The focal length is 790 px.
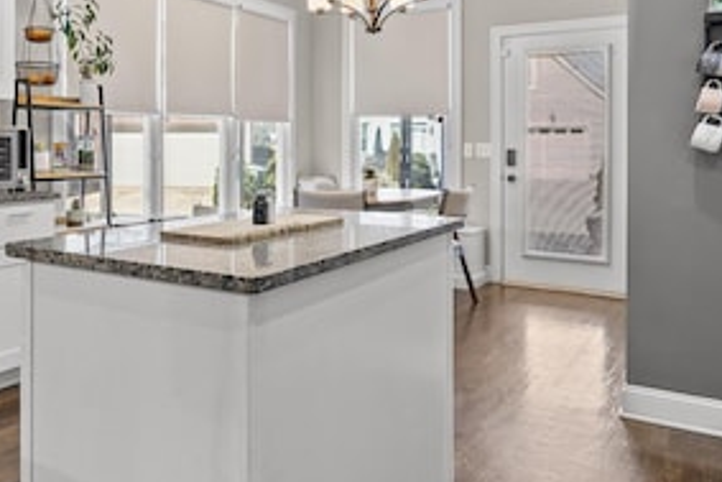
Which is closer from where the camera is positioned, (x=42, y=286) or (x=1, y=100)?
(x=42, y=286)

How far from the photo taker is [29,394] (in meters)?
1.85

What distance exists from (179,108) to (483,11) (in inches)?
109

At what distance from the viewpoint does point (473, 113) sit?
687cm

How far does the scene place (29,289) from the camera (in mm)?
1812

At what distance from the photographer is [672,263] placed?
12.0ft

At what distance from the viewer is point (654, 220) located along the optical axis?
3.68 meters

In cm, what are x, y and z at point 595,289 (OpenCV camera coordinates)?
(170, 33, 669)

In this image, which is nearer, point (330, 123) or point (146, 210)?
point (146, 210)

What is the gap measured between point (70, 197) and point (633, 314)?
2.89 metres

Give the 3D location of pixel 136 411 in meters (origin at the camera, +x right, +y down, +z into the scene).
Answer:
(-0.49, 0.37, 1.70)

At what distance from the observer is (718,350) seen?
3644 millimetres

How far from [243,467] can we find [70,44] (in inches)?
131

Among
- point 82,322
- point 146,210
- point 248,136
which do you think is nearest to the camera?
point 82,322

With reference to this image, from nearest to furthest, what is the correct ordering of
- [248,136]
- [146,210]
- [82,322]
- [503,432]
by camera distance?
[82,322] < [503,432] < [146,210] < [248,136]

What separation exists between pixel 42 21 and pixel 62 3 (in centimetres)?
20

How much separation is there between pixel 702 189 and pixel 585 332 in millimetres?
1948

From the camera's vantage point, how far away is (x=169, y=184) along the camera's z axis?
18.0 feet

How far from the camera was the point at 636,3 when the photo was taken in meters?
3.62

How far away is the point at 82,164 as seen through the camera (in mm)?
4346

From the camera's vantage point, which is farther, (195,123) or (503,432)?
(195,123)

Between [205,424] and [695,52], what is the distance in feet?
9.08

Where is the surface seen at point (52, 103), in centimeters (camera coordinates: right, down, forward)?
(-161, -72, 388)
